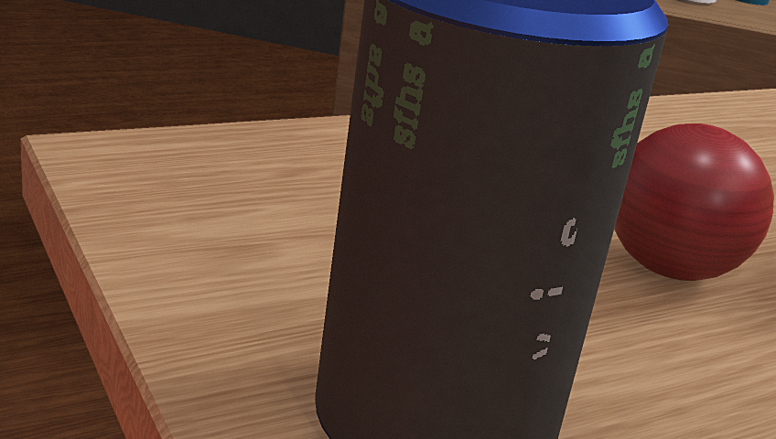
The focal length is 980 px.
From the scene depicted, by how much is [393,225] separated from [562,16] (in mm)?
57

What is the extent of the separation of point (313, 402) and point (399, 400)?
47 mm

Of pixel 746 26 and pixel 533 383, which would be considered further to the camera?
pixel 746 26

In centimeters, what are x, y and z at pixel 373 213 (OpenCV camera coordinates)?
(-0.3, -0.1, 21.6)

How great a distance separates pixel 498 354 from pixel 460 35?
2.87 inches

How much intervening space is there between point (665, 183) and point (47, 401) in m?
1.43

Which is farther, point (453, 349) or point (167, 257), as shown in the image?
point (167, 257)

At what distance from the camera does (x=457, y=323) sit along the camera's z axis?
215 mm

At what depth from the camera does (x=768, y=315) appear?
347mm

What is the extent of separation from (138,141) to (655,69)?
0.837ft

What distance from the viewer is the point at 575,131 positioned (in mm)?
197

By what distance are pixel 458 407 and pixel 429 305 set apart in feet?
0.09

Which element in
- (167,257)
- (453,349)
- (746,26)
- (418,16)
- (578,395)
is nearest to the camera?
(418,16)

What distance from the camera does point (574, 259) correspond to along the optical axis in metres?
0.21

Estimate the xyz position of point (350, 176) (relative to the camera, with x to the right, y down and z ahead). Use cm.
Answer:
(-0.9, -1.0, 22.4)

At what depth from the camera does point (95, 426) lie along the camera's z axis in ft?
5.03

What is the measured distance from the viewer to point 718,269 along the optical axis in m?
0.34

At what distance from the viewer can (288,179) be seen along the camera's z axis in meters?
0.39

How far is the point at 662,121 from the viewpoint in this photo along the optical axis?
0.52 meters

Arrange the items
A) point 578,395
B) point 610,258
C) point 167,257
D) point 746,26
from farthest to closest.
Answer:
point 746,26 > point 610,258 > point 167,257 > point 578,395

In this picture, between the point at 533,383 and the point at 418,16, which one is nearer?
the point at 418,16

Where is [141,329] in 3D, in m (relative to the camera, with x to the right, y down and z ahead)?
(-0.072, 0.032, 0.287)

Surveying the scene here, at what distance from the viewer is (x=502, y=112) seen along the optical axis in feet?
0.63
